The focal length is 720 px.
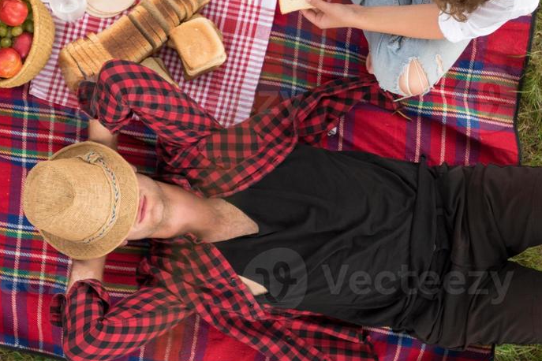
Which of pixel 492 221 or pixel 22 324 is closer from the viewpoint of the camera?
pixel 492 221

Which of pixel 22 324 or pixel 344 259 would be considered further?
pixel 22 324

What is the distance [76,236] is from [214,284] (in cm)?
78

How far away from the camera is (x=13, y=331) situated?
4091 millimetres

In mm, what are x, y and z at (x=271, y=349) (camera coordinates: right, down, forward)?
(7, 877, 3853)

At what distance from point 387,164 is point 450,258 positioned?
1.82 ft

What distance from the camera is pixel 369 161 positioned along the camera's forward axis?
360 cm

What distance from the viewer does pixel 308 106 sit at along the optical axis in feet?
11.9

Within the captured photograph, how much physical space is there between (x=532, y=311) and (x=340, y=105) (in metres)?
1.41

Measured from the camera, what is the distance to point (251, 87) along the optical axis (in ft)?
13.0

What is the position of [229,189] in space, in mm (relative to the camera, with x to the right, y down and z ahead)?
(-187, 39, 3410)

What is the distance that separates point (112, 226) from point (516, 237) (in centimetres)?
189

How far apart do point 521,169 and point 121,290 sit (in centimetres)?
223

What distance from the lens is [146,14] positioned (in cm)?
368

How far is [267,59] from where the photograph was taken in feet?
13.2

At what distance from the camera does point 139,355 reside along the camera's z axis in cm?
408

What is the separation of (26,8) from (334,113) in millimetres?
1620

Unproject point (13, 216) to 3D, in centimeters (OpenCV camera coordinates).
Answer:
(-138, 19, 404)

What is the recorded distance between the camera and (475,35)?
10.6 feet

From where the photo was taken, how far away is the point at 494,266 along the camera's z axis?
3.51m
